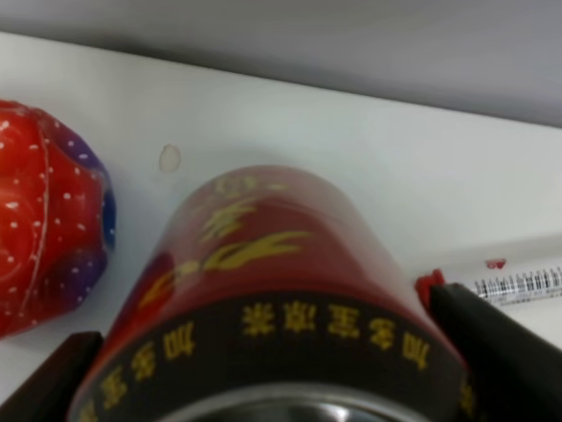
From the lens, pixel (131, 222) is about 21 cm away.
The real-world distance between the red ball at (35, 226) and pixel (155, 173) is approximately 8 cm.
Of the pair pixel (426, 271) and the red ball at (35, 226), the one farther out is pixel (426, 271).
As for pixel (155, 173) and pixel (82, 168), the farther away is pixel (155, 173).
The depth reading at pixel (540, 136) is 21 cm.
